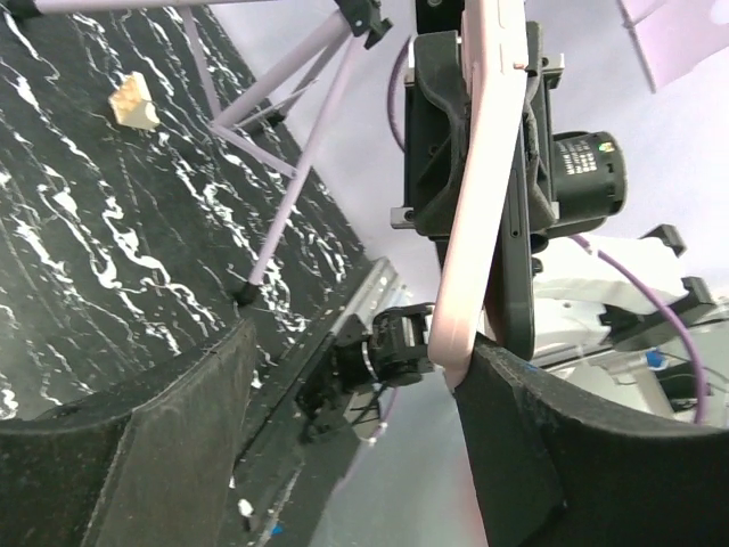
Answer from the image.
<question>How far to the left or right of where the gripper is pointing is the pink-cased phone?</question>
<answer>The TCP must translate sideways to align with the pink-cased phone, by 4.0 cm right.</answer>
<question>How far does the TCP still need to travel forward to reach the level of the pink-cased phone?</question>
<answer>The approach depth from the fingertips to the pink-cased phone is about 4.5 cm.</answer>
